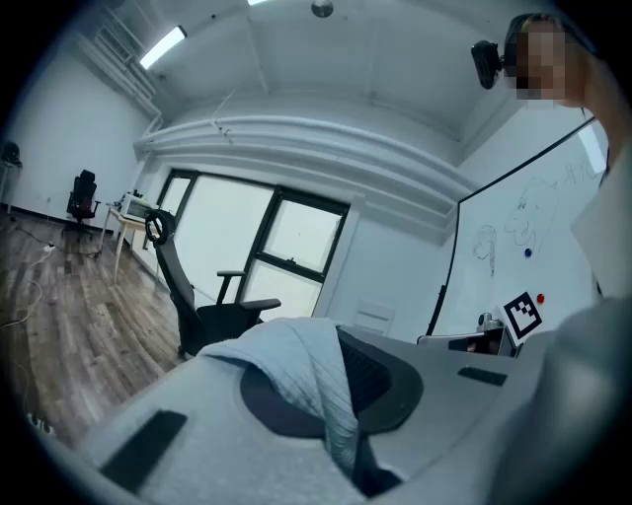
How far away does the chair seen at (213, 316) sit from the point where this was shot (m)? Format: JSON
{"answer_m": 0.9}

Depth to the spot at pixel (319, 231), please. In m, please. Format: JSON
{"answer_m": 1.7}

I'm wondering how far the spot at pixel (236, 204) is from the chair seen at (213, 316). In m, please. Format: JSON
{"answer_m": 1.5}

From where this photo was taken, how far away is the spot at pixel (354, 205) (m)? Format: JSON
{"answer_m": 1.4}

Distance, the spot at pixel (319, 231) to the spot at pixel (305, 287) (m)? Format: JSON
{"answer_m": 0.7}

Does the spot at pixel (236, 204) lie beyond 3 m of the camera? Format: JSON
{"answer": false}

